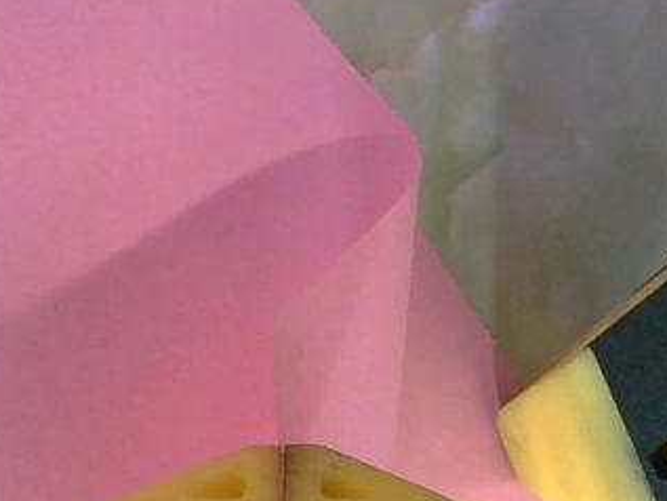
1. Which is nearer in depth, the sheet at (x=1, y=97) or the surface at (x=527, y=76)?
sheet at (x=1, y=97)
2. Between the surface at (x=430, y=495) and the surface at (x=110, y=306), which is at greater depth?
surface at (x=110, y=306)
3. hey which is further back, the surface at (x=5, y=150) or the surface at (x=291, y=158)
surface at (x=291, y=158)
4. How far is the surface at (x=192, y=74) from where the picture was taken? Use centimeters. Round it. Just the number.
15
